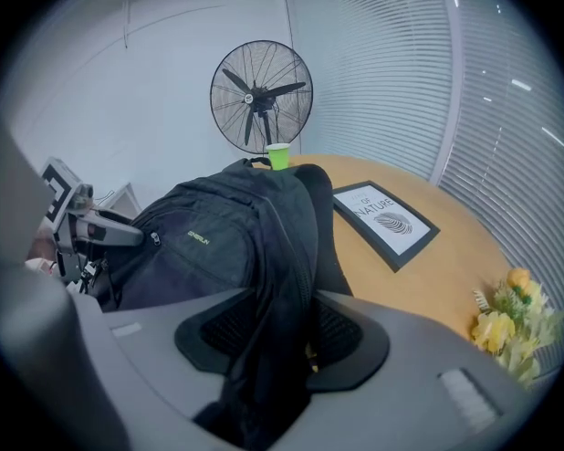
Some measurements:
The estimated distance from the surface at x=358, y=127 to the surface at x=225, y=194 is 75.5 centimetres.
With the surface at x=174, y=250 set to zero depth, the surface at x=304, y=146 sits at 93.0 centimetres.
Weighing the surface at x=225, y=194 against the surface at x=235, y=243 for camera distance, the nearer is the surface at x=235, y=243.
The z-distance from the camera to the surface at x=168, y=171 is 106.8 centimetres.
The surface at x=194, y=250 lies at roughly 17.3 centimetres from the camera.
The surface at x=358, y=127 lies at roughly 57.5 centimetres from the camera.
A straight line from the surface at x=304, y=146 to the surface at x=194, y=250 would be 122.3 centimetres long.
